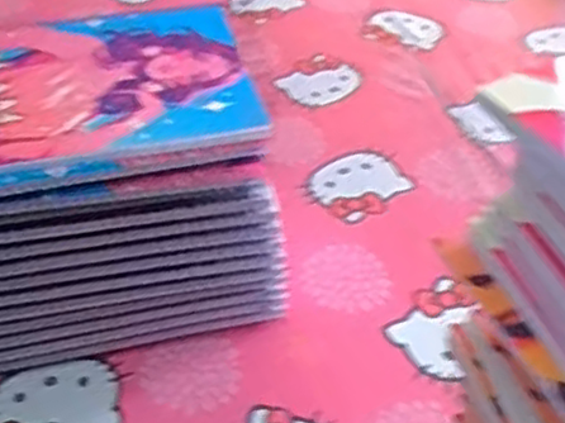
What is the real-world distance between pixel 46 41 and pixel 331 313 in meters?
0.254

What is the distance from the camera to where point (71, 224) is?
46.6 centimetres

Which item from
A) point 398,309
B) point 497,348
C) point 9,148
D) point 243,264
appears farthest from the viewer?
point 398,309

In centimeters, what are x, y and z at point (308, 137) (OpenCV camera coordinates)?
(2.2, -6.3, 71.7)

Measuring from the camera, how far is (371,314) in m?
0.572

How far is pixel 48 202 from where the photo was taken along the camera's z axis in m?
0.453

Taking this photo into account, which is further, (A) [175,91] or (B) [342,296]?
(B) [342,296]

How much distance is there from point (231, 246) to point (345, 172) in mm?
214

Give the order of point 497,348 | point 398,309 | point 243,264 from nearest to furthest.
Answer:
point 497,348, point 243,264, point 398,309

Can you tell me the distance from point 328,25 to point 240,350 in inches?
17.32

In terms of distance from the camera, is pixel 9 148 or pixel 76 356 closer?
pixel 9 148

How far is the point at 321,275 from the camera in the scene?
598 millimetres

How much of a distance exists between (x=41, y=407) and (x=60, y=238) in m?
0.115

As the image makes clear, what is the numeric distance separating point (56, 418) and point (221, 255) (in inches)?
5.53

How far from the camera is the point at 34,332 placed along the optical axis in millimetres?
517

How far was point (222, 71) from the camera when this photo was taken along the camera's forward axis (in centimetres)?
51.5

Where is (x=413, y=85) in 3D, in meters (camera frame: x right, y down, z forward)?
(0.120, -0.115, 0.775)

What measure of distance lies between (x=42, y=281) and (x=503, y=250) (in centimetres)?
30.7

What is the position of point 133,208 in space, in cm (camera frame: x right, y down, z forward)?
(-8.2, -0.2, 46.7)

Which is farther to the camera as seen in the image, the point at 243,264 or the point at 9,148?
the point at 243,264

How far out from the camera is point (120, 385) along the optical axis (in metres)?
0.525

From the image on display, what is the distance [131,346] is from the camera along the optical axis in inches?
21.37

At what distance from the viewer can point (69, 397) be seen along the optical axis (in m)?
0.519
